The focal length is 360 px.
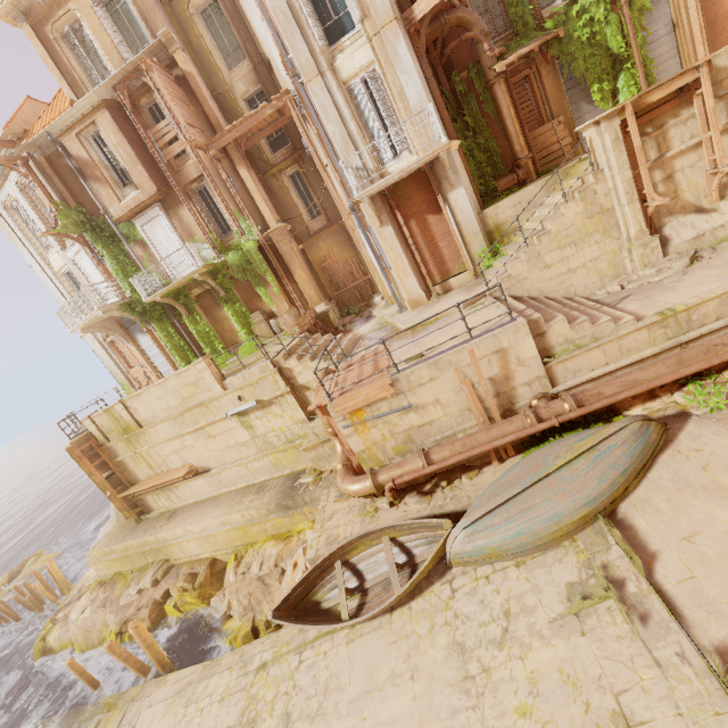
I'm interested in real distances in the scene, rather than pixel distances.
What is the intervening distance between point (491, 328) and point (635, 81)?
40.8ft

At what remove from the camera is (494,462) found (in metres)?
9.55

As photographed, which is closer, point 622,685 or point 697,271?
point 622,685

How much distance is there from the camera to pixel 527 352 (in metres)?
8.80

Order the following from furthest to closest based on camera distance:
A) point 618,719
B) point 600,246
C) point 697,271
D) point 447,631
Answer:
1. point 600,246
2. point 697,271
3. point 447,631
4. point 618,719

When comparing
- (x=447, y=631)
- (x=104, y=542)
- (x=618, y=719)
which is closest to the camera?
(x=618, y=719)

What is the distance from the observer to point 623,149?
964 cm

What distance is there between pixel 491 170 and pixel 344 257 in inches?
316

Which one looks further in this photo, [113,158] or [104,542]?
[104,542]

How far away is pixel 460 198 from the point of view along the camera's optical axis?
1255 centimetres

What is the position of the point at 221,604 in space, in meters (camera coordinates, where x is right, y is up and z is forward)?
(-5.54, -9.34, 14.12)

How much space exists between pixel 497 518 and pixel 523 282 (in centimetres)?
717

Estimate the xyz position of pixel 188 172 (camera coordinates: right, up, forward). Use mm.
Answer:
(-8185, 8927, 16953)

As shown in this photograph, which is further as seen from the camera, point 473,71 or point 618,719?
point 473,71

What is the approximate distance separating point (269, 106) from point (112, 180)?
325 inches

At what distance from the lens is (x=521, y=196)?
1255cm

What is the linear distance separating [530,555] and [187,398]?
527 inches

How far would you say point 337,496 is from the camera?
11.7m

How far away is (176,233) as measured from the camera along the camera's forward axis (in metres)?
17.7

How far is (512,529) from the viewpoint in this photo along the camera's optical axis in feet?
23.8

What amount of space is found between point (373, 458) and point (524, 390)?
14.4ft

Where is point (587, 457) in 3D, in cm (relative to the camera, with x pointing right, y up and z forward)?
(447, -188, 729)

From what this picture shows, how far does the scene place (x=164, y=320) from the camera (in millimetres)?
19125
